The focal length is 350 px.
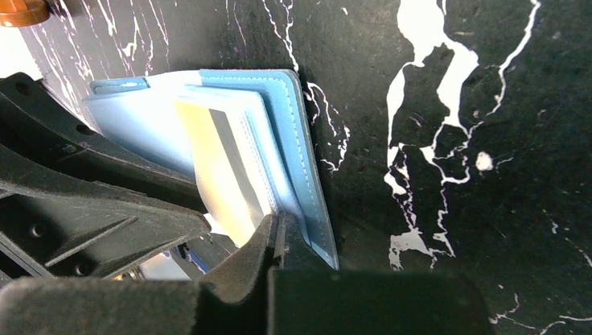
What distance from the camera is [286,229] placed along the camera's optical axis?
119 millimetres

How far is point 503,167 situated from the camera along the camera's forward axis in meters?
0.079

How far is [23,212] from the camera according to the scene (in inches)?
6.40

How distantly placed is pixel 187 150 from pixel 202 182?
1.8 centimetres

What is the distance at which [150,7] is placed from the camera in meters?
0.169

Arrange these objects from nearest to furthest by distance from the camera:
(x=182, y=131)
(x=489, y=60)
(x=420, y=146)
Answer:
(x=489, y=60), (x=420, y=146), (x=182, y=131)

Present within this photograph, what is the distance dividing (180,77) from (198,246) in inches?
7.56

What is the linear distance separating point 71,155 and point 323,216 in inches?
5.27

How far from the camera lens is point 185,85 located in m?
0.152

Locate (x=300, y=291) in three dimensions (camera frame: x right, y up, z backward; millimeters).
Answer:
(0, -12, -33)

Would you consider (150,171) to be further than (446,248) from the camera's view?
Yes

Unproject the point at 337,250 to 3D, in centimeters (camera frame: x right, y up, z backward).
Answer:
(1.7, -3.4, -14.3)

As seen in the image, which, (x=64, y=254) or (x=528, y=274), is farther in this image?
(x=64, y=254)

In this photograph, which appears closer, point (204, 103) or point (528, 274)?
point (528, 274)

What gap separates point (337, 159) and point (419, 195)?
3.0 cm

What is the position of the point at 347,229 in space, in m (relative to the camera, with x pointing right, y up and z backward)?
(0.019, -0.024, -0.133)

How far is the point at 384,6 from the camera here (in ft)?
0.273

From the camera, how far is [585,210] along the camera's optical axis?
2.76 inches

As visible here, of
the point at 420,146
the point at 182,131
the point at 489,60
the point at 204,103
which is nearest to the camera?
the point at 489,60

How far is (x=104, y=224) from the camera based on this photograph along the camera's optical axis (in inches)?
6.71

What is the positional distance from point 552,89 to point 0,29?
651mm

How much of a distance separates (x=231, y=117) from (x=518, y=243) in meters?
0.099

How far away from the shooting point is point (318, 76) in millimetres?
109
